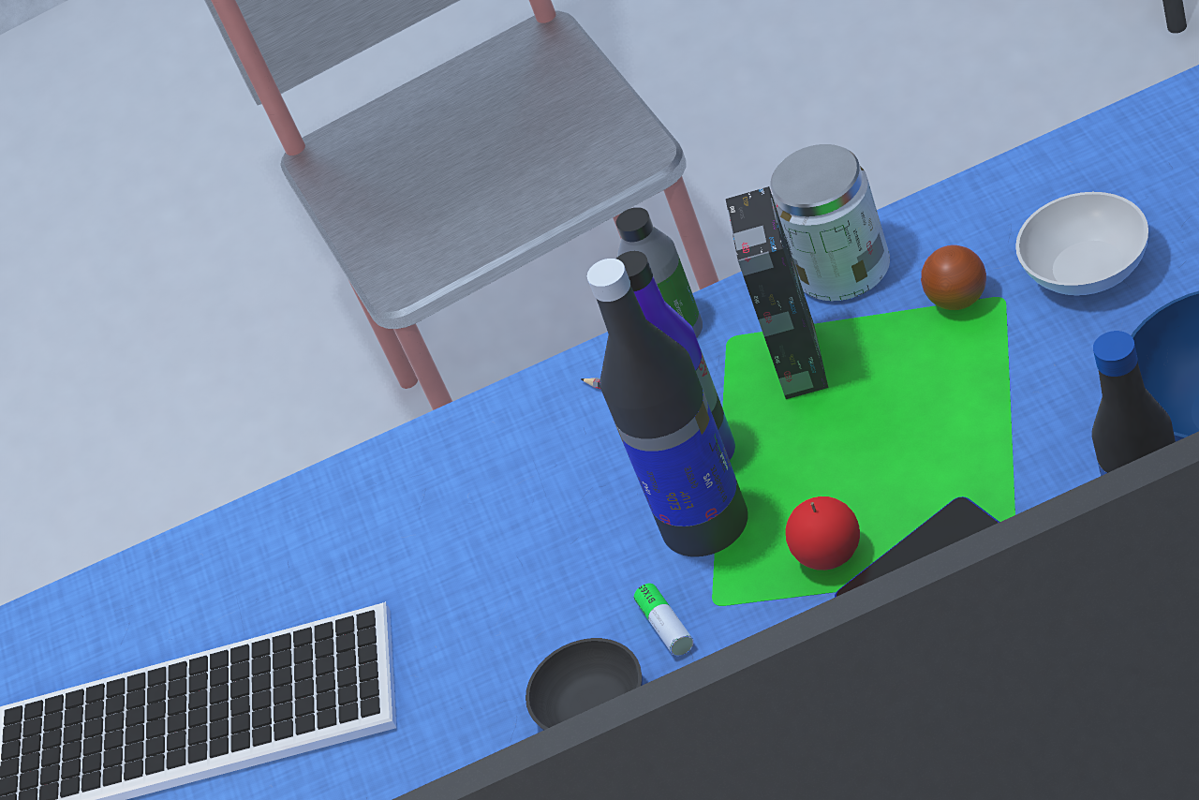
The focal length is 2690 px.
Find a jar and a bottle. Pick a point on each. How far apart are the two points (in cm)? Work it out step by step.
Jar: pixel (830, 222), depth ≈ 233.4 cm
Bottle: pixel (665, 423), depth ≈ 213.5 cm
Gap across the image ≈ 22.7 cm
Depth gap = 233.4 − 213.5 = 19.9 cm
Total distance = √(gap across the image² + depth gap²) = √(22.7² + 19.9²) = 30.2 cm
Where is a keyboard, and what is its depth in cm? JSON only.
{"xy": [203, 713], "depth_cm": 226.5}
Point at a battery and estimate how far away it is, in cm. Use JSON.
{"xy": [663, 619], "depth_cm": 218.7}
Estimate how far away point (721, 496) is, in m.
2.213
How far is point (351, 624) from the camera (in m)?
2.286
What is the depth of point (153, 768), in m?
2.239
